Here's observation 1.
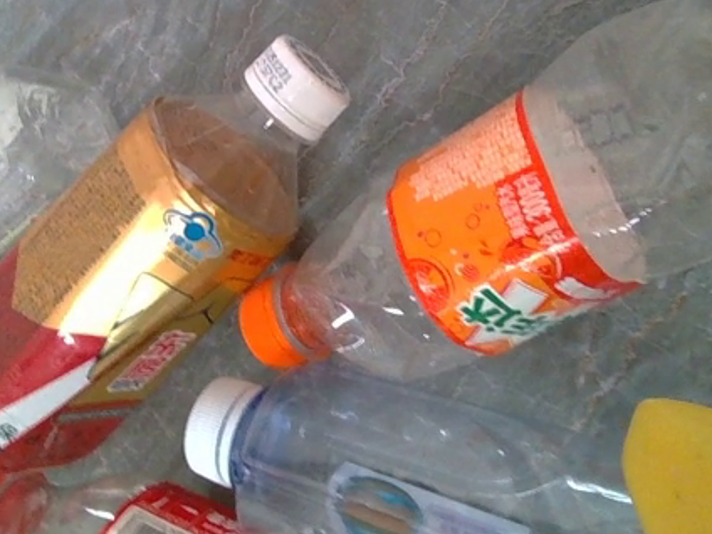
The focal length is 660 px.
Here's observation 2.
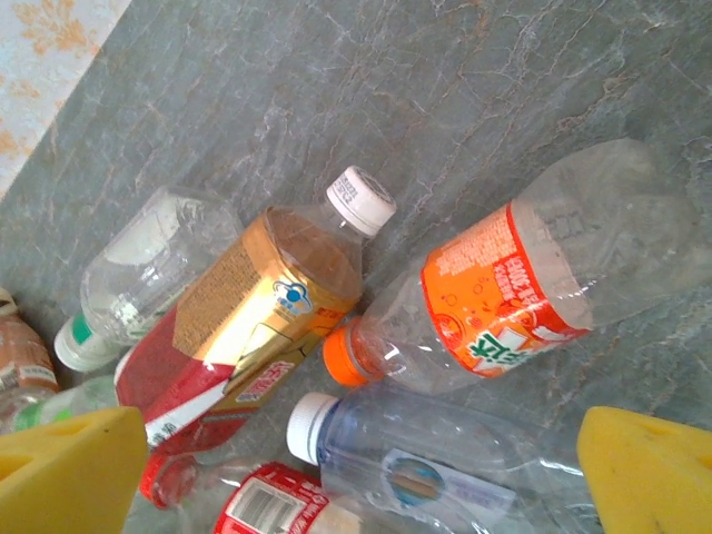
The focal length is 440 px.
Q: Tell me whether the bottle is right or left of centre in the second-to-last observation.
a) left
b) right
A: b)
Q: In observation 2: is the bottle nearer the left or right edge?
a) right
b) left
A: a)
